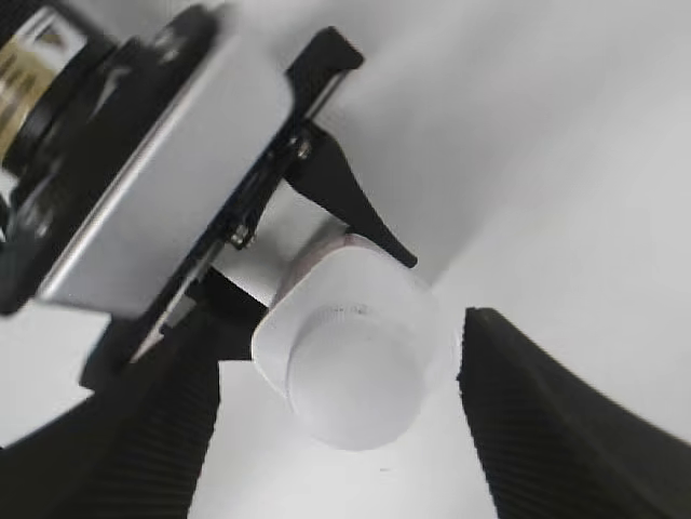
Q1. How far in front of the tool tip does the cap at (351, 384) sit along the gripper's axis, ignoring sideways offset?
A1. 0.011 meters

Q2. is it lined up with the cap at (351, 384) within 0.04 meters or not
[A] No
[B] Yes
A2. [B] Yes

